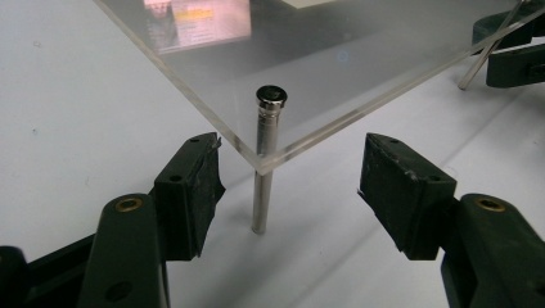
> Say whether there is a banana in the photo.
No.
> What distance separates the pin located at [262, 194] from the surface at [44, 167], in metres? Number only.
0.093
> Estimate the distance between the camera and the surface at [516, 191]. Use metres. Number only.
0.178
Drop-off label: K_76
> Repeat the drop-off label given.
K_76
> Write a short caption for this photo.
Black gripper jaws sit open on either side of a metal pin at the corner of a clear sheet.
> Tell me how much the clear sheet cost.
Can't tell from the photo.
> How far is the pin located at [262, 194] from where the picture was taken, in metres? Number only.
0.101
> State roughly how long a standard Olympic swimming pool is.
A standard Olympic swimming pool is 50 metres long.
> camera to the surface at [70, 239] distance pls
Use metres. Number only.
0.103
